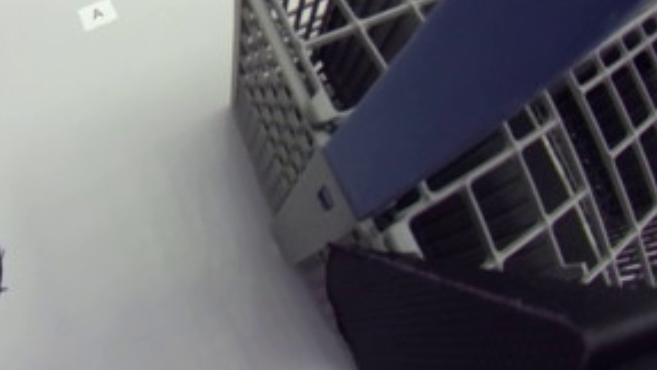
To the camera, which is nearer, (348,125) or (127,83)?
(348,125)

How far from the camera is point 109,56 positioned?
23.0 cm

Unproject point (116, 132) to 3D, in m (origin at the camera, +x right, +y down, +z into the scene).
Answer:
(-0.096, -0.024, 0.222)

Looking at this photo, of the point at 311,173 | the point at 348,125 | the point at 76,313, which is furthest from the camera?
the point at 76,313

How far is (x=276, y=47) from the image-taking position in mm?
119

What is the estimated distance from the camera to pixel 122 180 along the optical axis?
0.715 feet

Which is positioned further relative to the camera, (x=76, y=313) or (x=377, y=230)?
(x=76, y=313)

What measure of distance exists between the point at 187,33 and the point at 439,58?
199 millimetres

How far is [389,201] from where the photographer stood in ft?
0.330

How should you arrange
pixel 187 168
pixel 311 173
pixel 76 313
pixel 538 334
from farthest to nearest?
pixel 187 168, pixel 76 313, pixel 311 173, pixel 538 334

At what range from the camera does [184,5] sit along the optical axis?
245 millimetres

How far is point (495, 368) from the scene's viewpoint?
0.065 meters

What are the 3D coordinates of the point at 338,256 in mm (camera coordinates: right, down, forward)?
(3, 15, 114)

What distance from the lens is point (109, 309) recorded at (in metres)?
0.204

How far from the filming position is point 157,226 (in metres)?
0.217

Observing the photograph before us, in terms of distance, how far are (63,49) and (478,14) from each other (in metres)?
0.227

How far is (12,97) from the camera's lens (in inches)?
8.44

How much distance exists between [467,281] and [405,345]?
1.9 cm

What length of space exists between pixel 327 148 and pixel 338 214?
0.020 meters

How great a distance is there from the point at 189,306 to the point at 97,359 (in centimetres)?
4.6

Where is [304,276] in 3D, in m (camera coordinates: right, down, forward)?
(-0.009, 0.040, 0.226)

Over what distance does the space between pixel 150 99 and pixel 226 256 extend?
0.081 meters

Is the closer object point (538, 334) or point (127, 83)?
point (538, 334)
